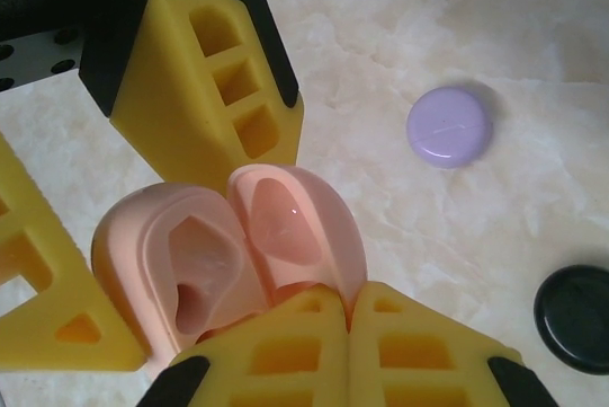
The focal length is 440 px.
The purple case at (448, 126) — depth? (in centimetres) Roughly 25.6 centimetres from the viewpoint.
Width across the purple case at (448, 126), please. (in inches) I'd put it at 1.9 inches.
